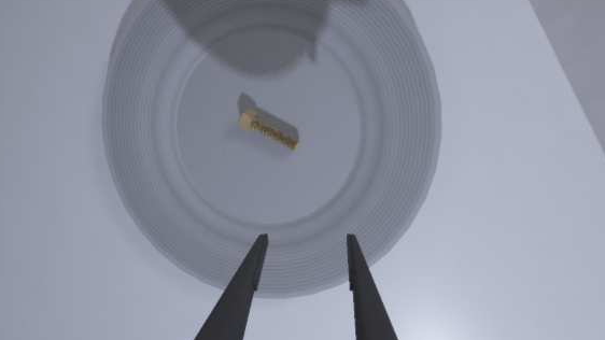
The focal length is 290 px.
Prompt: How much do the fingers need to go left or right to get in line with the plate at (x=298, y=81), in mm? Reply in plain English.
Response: Best guess: 12 millimetres left.

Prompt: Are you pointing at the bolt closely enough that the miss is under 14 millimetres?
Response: Nope

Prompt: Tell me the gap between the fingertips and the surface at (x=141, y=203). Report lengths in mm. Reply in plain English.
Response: Approximately 152 millimetres.

